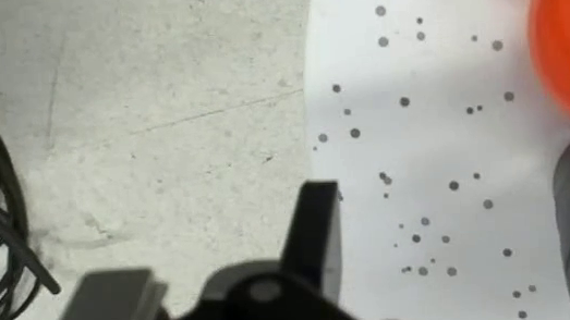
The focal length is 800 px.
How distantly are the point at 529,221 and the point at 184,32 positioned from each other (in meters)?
0.66

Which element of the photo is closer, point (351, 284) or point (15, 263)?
point (351, 284)

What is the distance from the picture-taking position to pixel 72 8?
889 millimetres

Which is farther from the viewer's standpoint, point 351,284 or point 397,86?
point 351,284

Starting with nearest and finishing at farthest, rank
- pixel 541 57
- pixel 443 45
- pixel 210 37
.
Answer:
pixel 541 57 → pixel 443 45 → pixel 210 37

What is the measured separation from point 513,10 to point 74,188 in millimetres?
808

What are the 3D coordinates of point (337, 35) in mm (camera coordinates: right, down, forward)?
(16, -38, 243)

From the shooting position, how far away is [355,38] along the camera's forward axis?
0.793ft

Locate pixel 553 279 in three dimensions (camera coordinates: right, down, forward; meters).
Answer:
(0.086, 0.039, 0.250)

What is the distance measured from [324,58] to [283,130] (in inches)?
24.40

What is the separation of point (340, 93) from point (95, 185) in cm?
74.8

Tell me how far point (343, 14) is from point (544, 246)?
97 mm

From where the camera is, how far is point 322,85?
0.821 ft

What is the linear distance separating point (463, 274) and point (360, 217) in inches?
1.53

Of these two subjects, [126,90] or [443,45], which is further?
[126,90]

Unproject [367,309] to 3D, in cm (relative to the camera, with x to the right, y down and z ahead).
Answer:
(2.8, 5.1, 27.4)

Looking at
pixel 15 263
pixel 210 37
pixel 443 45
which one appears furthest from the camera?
pixel 15 263

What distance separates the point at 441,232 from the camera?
25.6 cm

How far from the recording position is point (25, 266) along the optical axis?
0.96 meters

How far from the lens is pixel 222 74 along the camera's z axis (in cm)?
86.5

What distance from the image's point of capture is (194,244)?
950 millimetres

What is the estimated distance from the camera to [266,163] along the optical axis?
887 millimetres

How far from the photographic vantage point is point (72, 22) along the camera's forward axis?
894 mm
